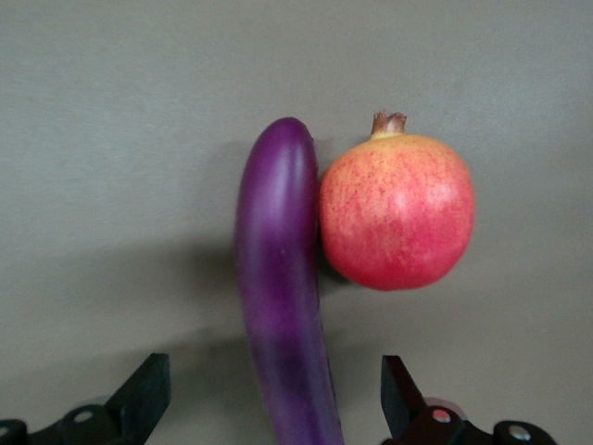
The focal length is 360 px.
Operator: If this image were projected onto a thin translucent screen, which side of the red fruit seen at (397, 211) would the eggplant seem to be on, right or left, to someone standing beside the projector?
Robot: Left.
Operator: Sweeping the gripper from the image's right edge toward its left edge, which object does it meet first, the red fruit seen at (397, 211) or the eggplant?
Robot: The red fruit.
